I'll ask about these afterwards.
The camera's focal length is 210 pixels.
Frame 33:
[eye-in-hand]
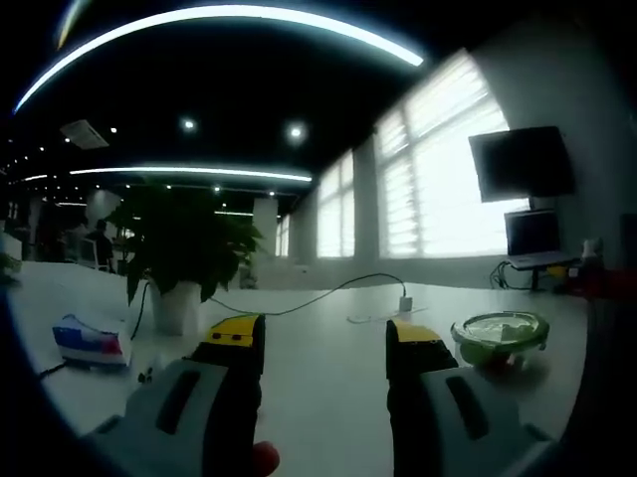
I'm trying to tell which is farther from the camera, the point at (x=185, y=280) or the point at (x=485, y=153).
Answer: point at (x=485, y=153)
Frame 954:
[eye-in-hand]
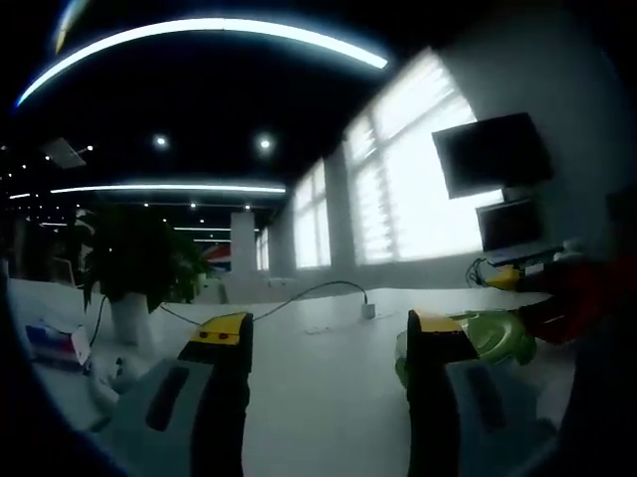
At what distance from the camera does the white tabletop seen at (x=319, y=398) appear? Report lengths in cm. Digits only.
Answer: 20.7
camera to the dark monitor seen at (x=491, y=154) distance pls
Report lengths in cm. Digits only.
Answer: 73.1
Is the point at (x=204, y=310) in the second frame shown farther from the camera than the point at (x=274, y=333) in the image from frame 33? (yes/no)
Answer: Yes.
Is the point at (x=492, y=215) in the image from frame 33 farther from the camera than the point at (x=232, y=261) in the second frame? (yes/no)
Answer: No.
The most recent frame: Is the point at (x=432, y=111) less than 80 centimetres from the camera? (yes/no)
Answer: No.
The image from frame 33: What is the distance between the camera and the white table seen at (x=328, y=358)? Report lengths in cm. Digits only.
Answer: 32.7
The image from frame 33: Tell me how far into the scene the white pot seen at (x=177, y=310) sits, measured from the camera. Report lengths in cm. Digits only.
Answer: 32.7
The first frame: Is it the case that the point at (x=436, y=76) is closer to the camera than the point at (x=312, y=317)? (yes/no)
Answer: No.
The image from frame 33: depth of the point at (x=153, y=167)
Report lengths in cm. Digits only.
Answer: 312.7
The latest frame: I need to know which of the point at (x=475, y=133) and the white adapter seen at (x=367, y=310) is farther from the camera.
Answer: point at (x=475, y=133)
